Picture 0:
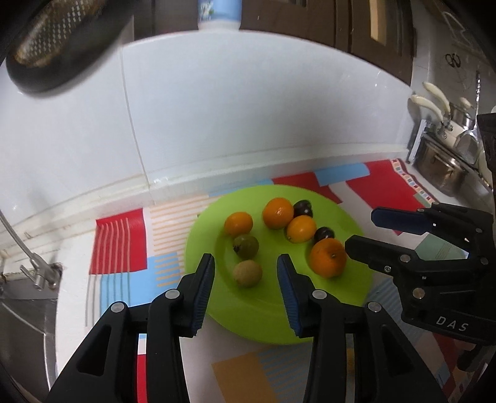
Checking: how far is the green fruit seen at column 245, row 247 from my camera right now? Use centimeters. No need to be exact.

I'd say 20 cm.

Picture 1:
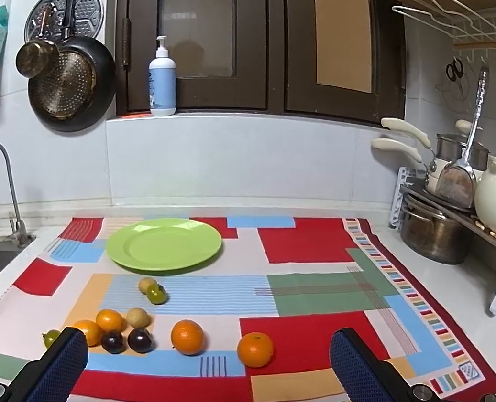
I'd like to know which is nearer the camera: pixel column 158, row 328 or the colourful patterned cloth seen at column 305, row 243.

Pixel column 158, row 328.

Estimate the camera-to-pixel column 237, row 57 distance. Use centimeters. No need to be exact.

The camera is 65 cm from pixel column 237, row 57.

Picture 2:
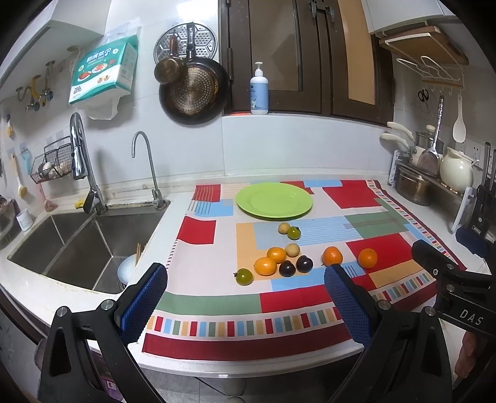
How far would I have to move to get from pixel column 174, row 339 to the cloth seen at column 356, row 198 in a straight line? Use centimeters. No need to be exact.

About 63 cm.

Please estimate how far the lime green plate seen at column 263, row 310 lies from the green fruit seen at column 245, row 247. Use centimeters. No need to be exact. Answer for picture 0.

7 cm

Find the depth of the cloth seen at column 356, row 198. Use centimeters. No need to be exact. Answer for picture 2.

Its depth is about 56 cm.

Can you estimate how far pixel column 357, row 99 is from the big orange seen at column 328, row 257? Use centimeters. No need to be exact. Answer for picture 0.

Estimated: 31 cm.

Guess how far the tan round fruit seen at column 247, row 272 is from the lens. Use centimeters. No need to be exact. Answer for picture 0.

About 17 cm from the camera.

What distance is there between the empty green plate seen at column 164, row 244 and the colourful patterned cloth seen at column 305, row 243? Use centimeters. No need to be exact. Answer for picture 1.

About 29 cm, straight-line.

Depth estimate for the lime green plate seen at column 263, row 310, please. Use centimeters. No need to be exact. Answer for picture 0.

The depth is 16 cm.

